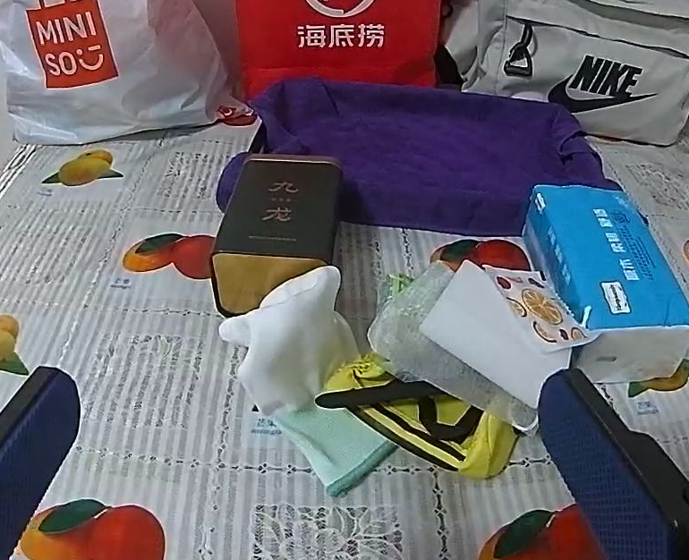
Prompt: Distance from the point at x=66, y=250 to the table near x=106, y=310?
Response: 0.088 meters

Prompt: Distance from the point at x=271, y=30 to the point at x=147, y=262?
Response: 0.304 meters

Prompt: Distance from the point at x=229, y=509 to the point at x=663, y=505?
Response: 0.250 meters

Prompt: Distance from the point at x=282, y=272 to the point at x=155, y=147?
Response: 0.289 meters

Prompt: I'm trying to tell which is farther from the camera, the point at x=663, y=505 or the table near x=106, y=310.
Response: The table near x=106, y=310

Prompt: Check whether the distance from the camera to the point at x=66, y=250 exceeds 0.2 meters. (yes/no)
Response: Yes

Prompt: Ranking the point at x=229, y=509 and the point at x=147, y=262 by distance from the camera, which comes out farther?
Response: The point at x=147, y=262

Prompt: Let me know the depth of the point at x=155, y=147.
Response: 0.547 meters

